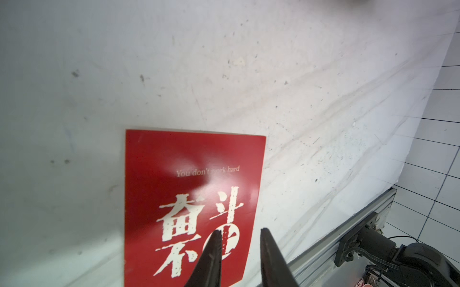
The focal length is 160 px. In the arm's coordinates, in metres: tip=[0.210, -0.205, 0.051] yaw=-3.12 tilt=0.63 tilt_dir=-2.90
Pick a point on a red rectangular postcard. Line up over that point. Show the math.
Red rectangular postcard: pixel (192, 182)
Where the gripper would land: (210, 201)
Offset right in the picture ≈ -0.012 m
Offset up in the picture ≈ 0.019 m
Picture right, in the arm's axes = (cos(yaw), sin(yaw)) = (cos(-3.12), sin(-3.12)) = (-1.000, -0.022)
Picture up, in the arm's axes = (-sin(yaw), cos(yaw)) = (0.022, -1.000)
Move = offset right × picture right + offset up × picture up = -0.012 × (-1.000, -0.022) + 0.019 × (0.022, -1.000) = (0.012, -0.019) m
Target = tip + move = (0.210, -0.205) + (0.012, -0.019) = (0.222, -0.224) m
Distance to move = √(0.012² + (-0.019)²) = 0.022 m
Lined up before the move (within 0.02 m)? 0.022 ≥ 0.02, so no
